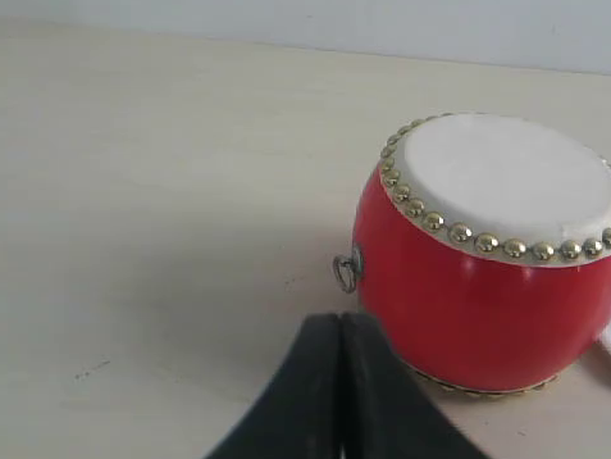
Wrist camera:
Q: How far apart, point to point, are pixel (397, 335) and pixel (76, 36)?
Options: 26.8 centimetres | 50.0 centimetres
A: 50.0 centimetres
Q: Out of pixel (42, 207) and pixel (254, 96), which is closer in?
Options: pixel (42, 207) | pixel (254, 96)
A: pixel (42, 207)
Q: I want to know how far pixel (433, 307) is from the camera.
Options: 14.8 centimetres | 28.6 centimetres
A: 28.6 centimetres
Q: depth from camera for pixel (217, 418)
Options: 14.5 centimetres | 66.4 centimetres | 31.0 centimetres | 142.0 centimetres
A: 31.0 centimetres
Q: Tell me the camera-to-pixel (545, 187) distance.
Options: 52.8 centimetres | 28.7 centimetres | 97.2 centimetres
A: 28.7 centimetres
